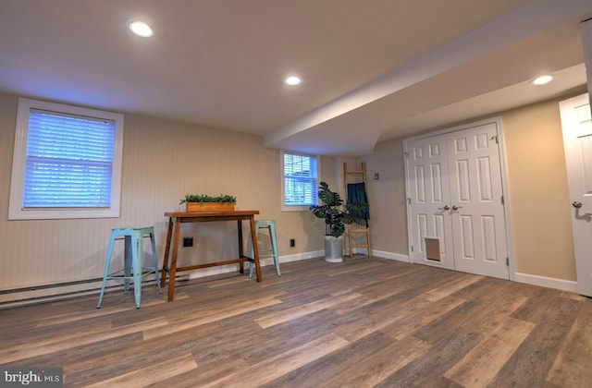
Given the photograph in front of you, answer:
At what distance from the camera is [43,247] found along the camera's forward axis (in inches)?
95.5

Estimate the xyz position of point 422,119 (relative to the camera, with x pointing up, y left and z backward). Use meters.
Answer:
(1.00, -1.69, -3.25)

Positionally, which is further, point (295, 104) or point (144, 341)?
point (295, 104)

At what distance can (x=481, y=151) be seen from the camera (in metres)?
3.16

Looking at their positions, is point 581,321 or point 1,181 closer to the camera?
point 581,321

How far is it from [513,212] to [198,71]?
3.76 metres

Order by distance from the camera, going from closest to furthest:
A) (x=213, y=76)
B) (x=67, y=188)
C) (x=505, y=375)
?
(x=505, y=375), (x=213, y=76), (x=67, y=188)

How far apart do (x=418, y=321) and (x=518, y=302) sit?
3.77 feet

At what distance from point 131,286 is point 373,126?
342cm

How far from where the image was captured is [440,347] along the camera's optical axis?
5.02 feet

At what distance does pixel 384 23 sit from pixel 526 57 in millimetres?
999

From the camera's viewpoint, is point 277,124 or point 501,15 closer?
point 501,15

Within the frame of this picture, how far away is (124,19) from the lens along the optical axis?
148 centimetres

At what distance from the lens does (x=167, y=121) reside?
3.12m

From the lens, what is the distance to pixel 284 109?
2865mm

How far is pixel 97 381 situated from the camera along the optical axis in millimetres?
1248

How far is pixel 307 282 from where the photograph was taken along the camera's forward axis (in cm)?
291

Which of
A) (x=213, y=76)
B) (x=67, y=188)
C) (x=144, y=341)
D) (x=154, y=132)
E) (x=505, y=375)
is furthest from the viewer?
(x=154, y=132)

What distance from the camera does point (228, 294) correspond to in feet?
8.34

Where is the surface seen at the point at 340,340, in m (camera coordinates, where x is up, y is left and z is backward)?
(-0.98, -0.30, -1.63)

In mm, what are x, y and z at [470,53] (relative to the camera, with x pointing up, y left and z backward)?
(958, -1184, -1645)

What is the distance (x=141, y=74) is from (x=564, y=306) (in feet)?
13.7

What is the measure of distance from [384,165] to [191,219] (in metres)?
3.30
